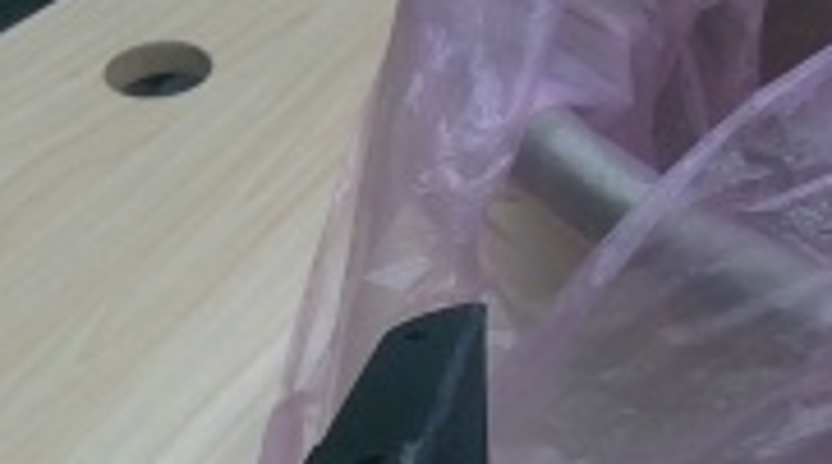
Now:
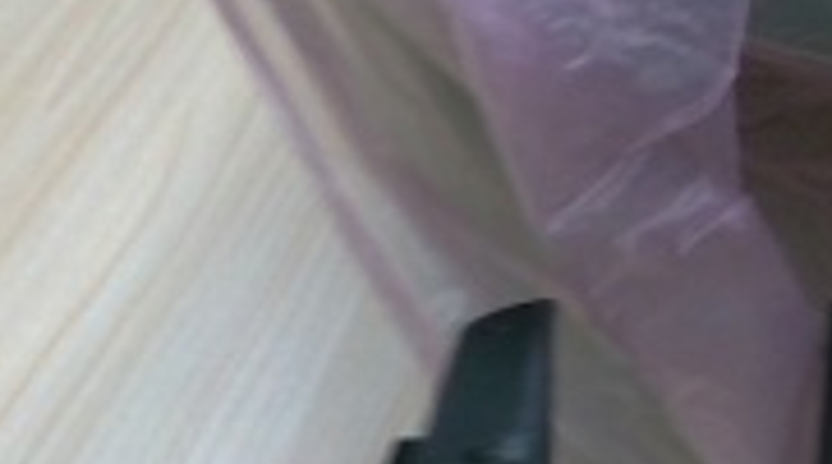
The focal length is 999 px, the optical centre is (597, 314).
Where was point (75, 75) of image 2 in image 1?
[270, 177]
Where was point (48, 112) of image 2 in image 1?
[244, 204]
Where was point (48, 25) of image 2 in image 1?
[256, 132]
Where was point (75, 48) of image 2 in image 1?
[274, 154]
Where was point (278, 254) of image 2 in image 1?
hidden
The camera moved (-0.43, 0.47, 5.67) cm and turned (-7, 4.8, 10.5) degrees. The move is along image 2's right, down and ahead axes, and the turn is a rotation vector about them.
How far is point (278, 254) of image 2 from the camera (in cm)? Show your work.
Same point in image 1: hidden, so can't triangulate
Depth by eye: about 30.4 cm
